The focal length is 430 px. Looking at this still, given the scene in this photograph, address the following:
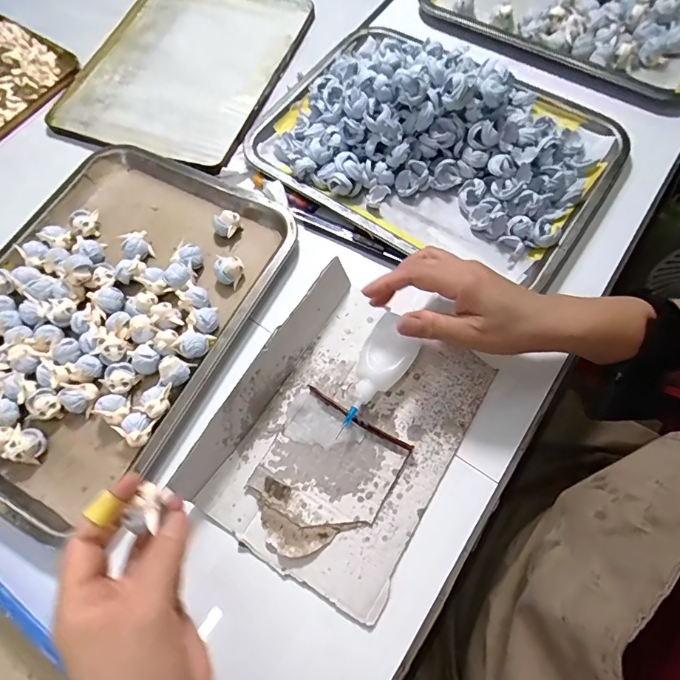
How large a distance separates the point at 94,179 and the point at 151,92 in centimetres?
13.9

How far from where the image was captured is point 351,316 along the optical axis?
398mm

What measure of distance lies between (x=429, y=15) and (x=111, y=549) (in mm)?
617

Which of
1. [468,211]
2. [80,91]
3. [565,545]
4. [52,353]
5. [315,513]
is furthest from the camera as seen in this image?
[80,91]

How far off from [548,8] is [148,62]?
46.0 cm

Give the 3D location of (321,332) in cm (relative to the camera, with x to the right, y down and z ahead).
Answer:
(-1.7, -0.7, 39.1)

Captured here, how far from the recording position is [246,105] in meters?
0.49

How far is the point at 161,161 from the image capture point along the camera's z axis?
0.45 metres

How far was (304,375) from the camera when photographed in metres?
0.38

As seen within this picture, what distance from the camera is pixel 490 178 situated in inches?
16.31

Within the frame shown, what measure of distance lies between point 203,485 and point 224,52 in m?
0.50

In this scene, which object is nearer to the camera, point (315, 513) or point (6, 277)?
point (315, 513)

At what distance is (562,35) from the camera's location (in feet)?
1.45

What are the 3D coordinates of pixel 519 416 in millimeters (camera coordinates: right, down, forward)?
(150, 64, 358)

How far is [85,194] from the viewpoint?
45.3 cm

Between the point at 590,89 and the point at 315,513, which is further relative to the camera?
the point at 590,89

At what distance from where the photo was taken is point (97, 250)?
0.42 m

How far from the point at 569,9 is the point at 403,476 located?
50.2 cm

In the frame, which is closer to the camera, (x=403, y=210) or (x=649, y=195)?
(x=403, y=210)

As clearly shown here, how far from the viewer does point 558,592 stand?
9.31 inches

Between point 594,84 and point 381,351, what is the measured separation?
14.10 inches

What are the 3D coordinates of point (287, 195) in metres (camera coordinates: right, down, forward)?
(-0.054, -0.149, 0.443)

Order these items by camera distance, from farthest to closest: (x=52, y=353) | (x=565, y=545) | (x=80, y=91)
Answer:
1. (x=80, y=91)
2. (x=52, y=353)
3. (x=565, y=545)
